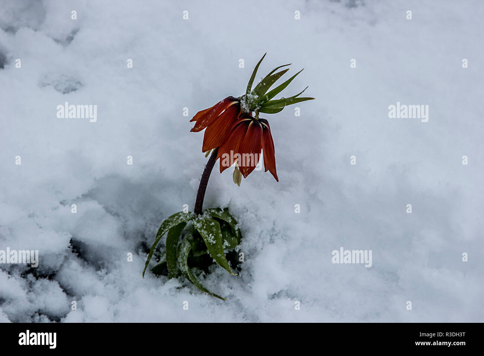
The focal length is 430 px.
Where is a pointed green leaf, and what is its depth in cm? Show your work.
Location: (165, 228)
Opposite edges: (143, 277), (183, 212)
Apparent span = √((183 - 143)² + (277 - 212)²) = 76 px
Actual span ≈ 7.3 cm
Depth = focal length · actual span / apparent span = 430 · 7.3 / 76 = 41.3 cm
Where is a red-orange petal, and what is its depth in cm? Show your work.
Location: (268, 149)
Opposite edges: (264, 119), (277, 181)
Apparent span = √((277 - 264)² + (181 - 119)²) = 63 px
Actual span ≈ 5.2 cm
Depth = focal length · actual span / apparent span = 430 · 5.2 / 63 = 35.5 cm
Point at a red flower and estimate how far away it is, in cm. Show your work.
Location: (248, 146)
Opposite edges: (221, 172), (266, 120)
Apparent span = √((266 - 221)² + (172 - 120)²) = 69 px
Actual span ≈ 5.6 cm
Depth = focal length · actual span / apparent span = 430 · 5.6 / 69 = 34.9 cm
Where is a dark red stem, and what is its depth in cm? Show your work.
Location: (204, 182)
Opposite edges: (195, 213), (217, 147)
Apparent span = √((217 - 195)² + (213 - 147)²) = 70 px
Actual span ≈ 6.5 cm
Depth = focal length · actual span / apparent span = 430 · 6.5 / 70 = 39.9 cm
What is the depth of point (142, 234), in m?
0.466
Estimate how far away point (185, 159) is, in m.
0.481
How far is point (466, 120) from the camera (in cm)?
53.3
